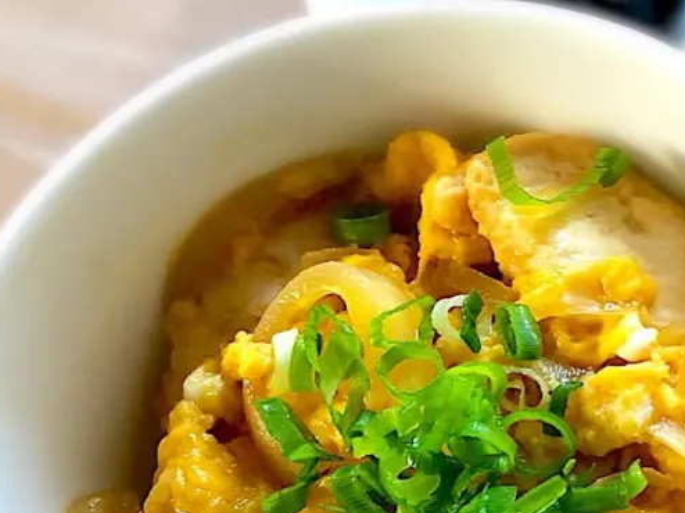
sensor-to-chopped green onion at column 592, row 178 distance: 12.0 inches
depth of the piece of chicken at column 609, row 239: 11.9 inches
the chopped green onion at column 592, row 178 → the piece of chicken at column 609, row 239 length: 0.4 inches
